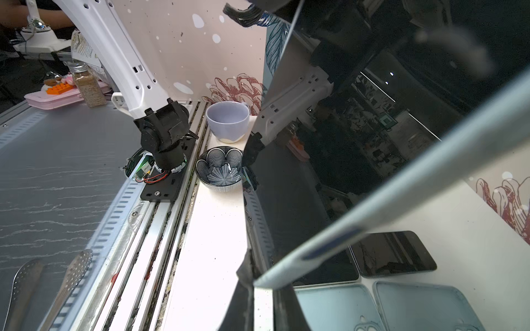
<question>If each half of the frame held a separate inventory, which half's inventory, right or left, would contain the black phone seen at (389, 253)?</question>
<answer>right</answer>
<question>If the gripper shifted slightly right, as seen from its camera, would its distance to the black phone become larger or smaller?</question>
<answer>smaller</answer>
